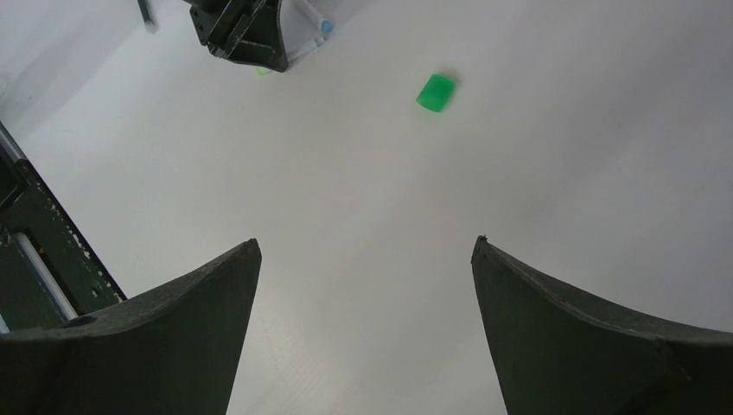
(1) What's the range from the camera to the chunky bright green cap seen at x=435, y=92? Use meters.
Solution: ~0.350 meters
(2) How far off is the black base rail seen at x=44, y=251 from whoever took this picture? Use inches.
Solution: ~16.7 inches
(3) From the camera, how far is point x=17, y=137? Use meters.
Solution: ~0.472 meters
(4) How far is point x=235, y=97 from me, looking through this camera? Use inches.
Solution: ~16.2 inches
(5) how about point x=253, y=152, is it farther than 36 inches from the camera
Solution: no
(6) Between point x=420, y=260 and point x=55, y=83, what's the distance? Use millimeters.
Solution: ~520 millimeters
